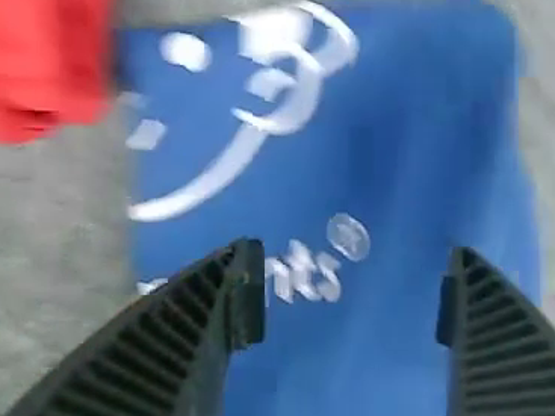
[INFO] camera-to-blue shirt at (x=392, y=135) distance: 0.219 metres
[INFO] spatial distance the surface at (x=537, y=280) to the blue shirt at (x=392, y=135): 0.096 metres
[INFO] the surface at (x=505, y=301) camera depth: 0.112 metres
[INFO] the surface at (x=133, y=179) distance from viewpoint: 0.234 metres
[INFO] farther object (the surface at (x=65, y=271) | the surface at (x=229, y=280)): The surface at (x=65, y=271)
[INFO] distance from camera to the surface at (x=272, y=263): 0.228 metres
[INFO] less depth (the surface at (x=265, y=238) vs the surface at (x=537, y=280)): The surface at (x=265, y=238)
